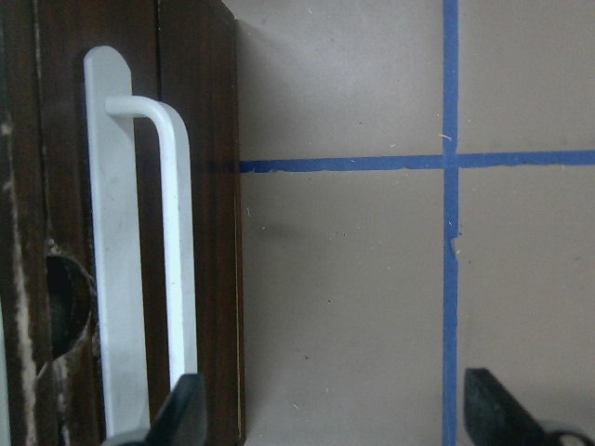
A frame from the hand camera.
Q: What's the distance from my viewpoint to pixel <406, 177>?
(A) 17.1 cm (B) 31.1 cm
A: (B)
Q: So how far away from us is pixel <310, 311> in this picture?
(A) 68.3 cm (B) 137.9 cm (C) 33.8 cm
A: (C)
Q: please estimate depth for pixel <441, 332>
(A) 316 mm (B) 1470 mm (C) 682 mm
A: (A)
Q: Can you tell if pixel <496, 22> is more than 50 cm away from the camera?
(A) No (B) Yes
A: (A)
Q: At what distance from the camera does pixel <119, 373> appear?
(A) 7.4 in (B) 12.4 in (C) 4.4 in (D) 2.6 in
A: (A)
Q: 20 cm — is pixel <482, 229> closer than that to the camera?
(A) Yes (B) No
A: (B)
